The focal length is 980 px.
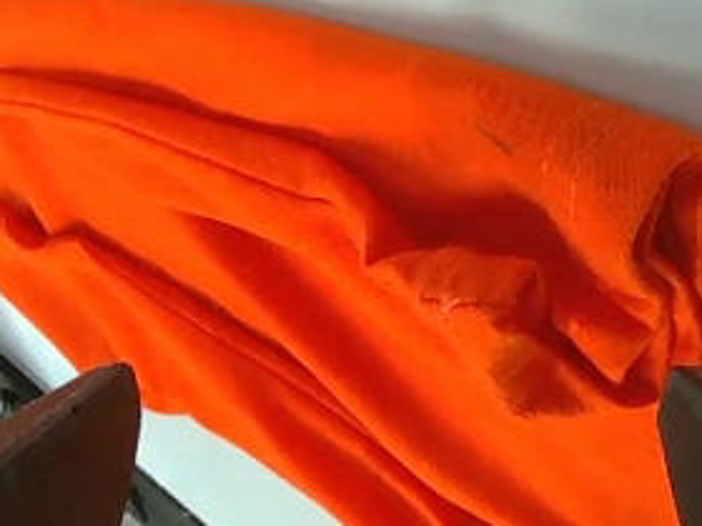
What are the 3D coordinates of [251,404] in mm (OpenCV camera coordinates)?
(-31, 45, 311)

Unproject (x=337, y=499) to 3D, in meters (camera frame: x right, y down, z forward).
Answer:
(-0.004, 0.071, 0.297)

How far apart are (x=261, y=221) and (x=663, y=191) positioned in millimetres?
116

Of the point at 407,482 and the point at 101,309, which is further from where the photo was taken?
the point at 101,309

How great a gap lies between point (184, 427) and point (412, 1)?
13.94 inches

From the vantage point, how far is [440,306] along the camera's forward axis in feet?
0.59

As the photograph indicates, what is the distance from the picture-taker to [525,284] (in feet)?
0.56

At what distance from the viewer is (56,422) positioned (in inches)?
4.62

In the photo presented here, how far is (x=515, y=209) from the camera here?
0.561 ft

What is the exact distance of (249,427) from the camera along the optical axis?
12.81 inches

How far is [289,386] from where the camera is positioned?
0.982 ft

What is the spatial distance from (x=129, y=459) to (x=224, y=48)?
0.323 feet

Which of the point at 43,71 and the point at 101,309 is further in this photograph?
the point at 101,309

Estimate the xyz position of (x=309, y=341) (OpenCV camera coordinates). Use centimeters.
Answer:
(-1.1, 2.2, 27.4)

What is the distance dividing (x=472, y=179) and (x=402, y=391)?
0.10 meters

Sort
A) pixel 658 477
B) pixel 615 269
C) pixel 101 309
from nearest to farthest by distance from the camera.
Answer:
pixel 615 269
pixel 658 477
pixel 101 309

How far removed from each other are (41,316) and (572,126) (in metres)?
0.36

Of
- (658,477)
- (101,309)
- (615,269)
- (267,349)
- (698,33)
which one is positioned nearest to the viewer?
(698,33)

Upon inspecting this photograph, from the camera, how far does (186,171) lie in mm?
246

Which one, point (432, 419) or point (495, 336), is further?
point (432, 419)

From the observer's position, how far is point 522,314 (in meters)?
0.17

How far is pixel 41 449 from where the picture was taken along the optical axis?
0.11 m

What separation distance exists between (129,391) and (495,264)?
2.67 inches
